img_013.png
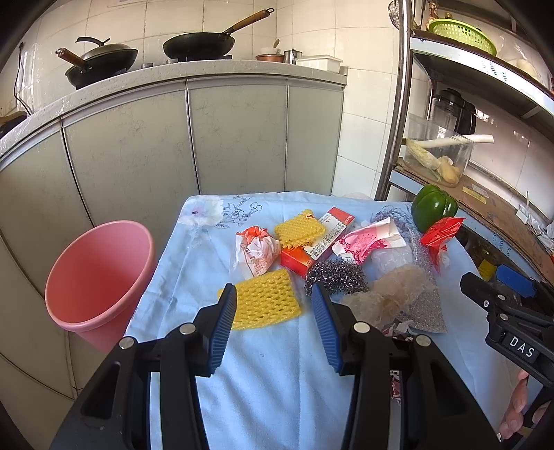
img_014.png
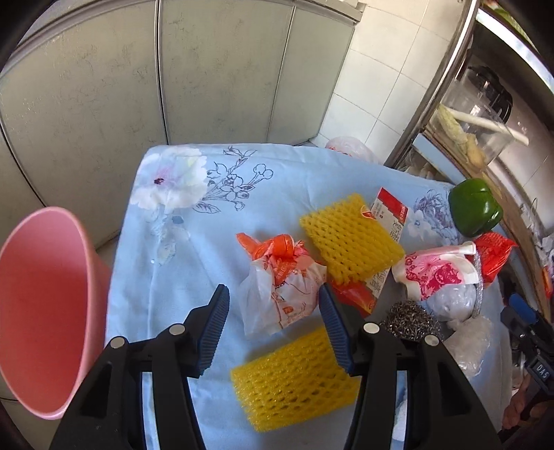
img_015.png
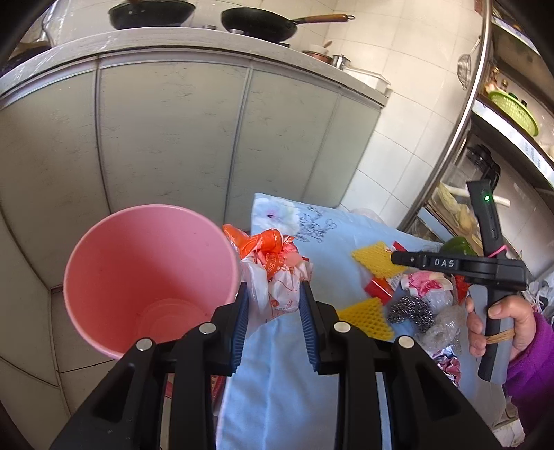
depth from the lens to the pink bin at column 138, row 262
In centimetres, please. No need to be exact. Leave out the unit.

29

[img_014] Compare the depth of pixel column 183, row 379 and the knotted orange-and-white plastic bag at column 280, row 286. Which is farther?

knotted orange-and-white plastic bag at column 280, row 286

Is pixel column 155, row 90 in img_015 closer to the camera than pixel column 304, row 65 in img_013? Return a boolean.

true

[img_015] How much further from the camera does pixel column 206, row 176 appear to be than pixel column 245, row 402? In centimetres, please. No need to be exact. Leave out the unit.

47

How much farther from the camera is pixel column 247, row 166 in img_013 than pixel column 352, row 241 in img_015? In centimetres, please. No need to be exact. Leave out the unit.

43

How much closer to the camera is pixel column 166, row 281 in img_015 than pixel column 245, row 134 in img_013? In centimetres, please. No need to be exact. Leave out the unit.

34

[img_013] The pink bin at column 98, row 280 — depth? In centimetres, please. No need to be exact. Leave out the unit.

31

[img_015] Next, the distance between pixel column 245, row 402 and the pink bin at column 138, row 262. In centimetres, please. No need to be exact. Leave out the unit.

27

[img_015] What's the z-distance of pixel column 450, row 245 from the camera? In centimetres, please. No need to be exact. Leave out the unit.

35

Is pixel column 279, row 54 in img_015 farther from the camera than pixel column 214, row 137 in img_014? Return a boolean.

false

